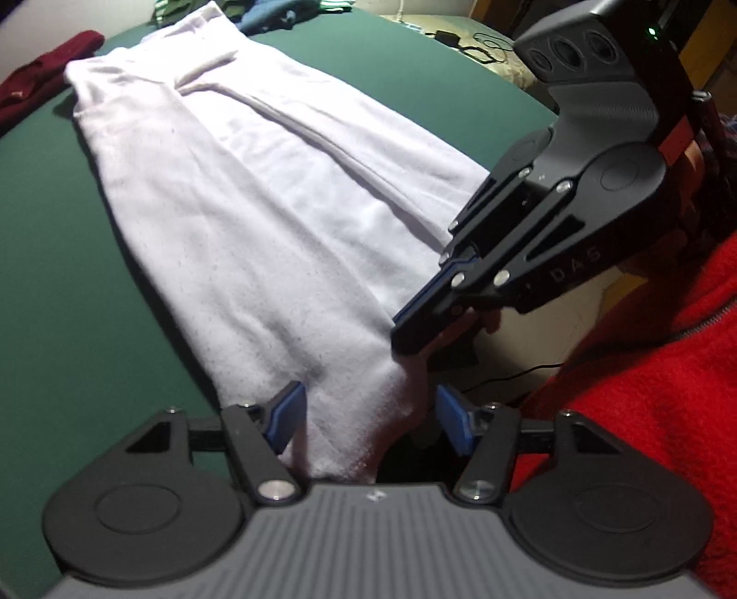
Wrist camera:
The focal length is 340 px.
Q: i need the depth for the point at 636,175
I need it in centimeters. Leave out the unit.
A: 8.1
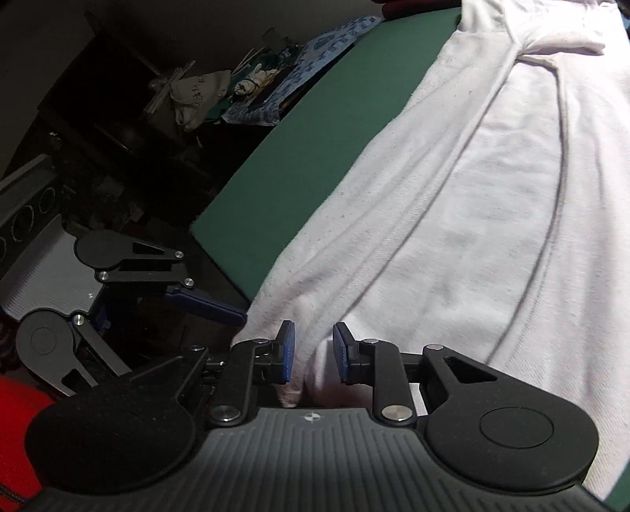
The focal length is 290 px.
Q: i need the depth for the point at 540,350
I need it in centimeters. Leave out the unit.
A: 9.4
